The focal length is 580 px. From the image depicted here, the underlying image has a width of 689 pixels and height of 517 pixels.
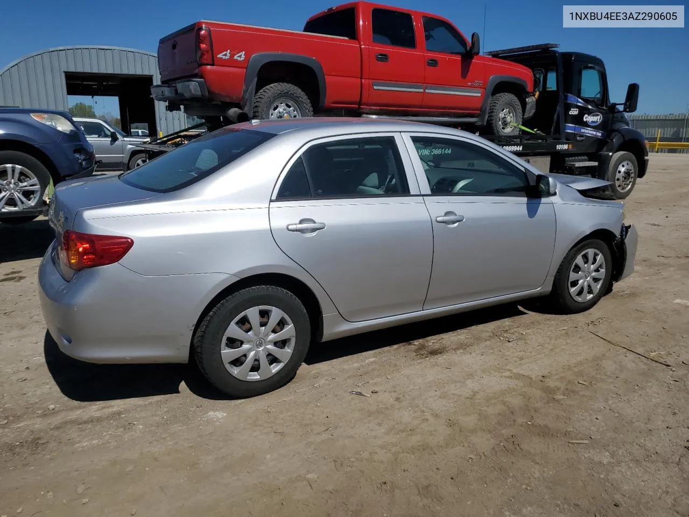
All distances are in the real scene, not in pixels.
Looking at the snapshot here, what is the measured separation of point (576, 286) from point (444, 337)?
1279 millimetres

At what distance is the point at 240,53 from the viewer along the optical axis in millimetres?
6871

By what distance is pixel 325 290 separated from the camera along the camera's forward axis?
11.6ft

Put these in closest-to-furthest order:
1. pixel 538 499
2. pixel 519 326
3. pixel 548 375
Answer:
pixel 538 499
pixel 548 375
pixel 519 326

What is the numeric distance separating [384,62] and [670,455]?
650 centimetres

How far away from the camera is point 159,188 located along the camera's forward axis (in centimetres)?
347

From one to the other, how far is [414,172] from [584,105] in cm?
772

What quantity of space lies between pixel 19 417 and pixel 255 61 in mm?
4972

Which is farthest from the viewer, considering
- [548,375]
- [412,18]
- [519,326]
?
[412,18]

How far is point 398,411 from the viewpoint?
131 inches

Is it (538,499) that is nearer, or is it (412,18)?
(538,499)

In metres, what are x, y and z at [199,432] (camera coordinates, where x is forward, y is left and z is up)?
(3.10, 0.78, -0.93)

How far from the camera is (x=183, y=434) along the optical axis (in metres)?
3.07

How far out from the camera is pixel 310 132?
12.0 ft

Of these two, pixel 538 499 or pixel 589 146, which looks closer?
pixel 538 499

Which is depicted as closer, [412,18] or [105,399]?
[105,399]

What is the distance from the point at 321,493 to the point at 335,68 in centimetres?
621

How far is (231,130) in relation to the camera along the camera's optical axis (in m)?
4.11

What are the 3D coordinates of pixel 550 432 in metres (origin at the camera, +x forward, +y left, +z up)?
(3.12, -1.11, -0.94)

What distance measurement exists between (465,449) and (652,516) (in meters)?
0.86

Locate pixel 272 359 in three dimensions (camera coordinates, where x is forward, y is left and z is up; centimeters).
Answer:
(346, 43, -61)

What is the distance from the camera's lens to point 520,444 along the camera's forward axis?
301 centimetres

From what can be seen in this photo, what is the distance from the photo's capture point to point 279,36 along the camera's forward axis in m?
7.06
